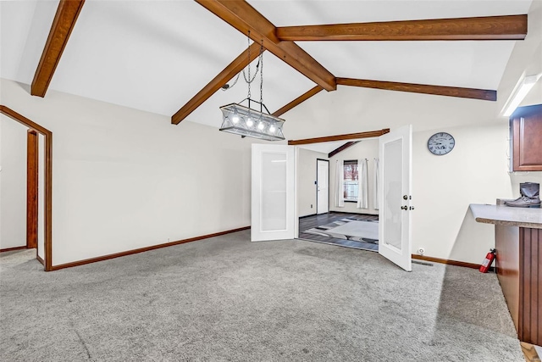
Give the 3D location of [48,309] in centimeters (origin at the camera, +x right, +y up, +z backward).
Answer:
(-215, -124, -252)

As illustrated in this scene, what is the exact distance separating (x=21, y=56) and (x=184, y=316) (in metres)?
3.46

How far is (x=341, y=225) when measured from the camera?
6.94 metres

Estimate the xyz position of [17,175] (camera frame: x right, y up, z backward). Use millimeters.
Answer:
(-4533, 106, -4648)

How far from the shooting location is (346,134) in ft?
15.9

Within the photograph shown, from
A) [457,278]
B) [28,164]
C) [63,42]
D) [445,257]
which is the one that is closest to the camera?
[63,42]

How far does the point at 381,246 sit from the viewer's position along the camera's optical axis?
4238 mm

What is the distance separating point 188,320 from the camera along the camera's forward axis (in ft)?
7.59

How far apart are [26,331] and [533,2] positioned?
474 cm

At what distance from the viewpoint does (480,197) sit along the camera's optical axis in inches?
141

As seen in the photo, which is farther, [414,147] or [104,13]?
[414,147]

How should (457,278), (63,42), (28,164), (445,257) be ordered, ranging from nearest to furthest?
(63,42) → (457,278) → (445,257) → (28,164)

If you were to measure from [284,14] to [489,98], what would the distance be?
2.94 metres

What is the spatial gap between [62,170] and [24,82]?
117 centimetres

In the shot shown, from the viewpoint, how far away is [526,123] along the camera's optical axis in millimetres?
2955

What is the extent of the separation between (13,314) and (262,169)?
12.9 ft

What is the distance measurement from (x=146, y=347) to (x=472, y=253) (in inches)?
163

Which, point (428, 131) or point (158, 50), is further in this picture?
point (428, 131)

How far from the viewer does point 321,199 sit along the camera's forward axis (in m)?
9.38

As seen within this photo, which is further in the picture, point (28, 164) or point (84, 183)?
point (28, 164)

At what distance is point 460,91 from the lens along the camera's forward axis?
3682 millimetres

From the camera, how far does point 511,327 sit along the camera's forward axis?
219 centimetres

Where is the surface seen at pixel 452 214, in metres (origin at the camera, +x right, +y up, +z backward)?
(2.65, -0.48, -3.80)
